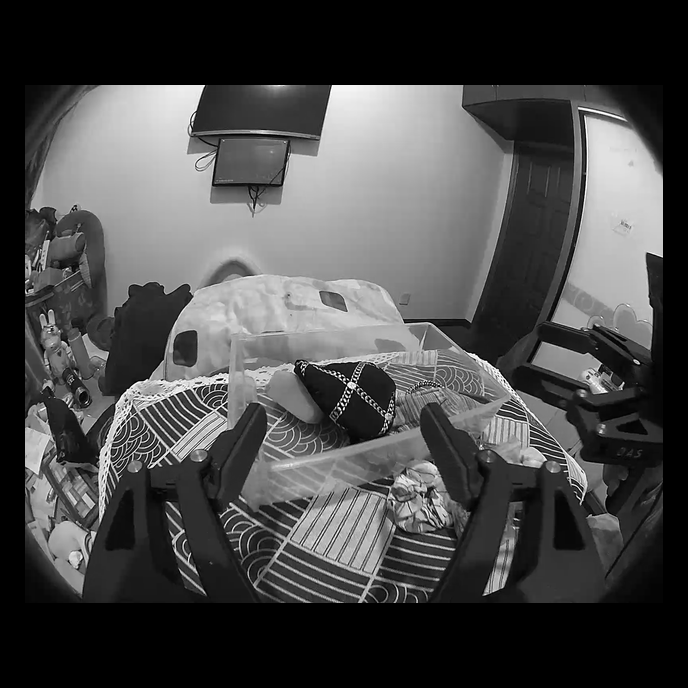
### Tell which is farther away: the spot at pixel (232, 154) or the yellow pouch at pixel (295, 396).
The spot at pixel (232, 154).

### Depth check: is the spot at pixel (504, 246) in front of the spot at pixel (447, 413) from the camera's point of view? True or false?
False.

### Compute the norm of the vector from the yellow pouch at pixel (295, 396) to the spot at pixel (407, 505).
14.2 centimeters.

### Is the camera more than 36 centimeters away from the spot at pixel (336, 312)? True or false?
True.

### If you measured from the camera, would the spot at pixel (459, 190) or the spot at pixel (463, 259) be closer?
The spot at pixel (459, 190).

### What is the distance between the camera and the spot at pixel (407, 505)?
15.6 centimeters.

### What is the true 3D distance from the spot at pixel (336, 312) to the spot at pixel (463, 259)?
174.9 centimeters.

